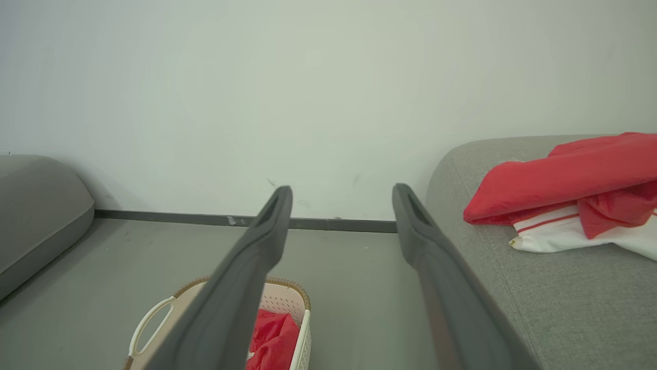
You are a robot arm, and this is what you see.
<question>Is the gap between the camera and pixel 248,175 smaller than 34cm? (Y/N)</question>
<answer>N</answer>
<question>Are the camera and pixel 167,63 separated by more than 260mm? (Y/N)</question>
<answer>Y</answer>
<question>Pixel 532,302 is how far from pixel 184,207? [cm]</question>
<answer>around 101.1cm</answer>
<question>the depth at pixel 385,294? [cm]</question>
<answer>around 62.0cm</answer>
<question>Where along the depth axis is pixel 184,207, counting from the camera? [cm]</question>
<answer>around 92.7cm</answer>
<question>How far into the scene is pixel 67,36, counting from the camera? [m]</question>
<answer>around 0.643m</answer>
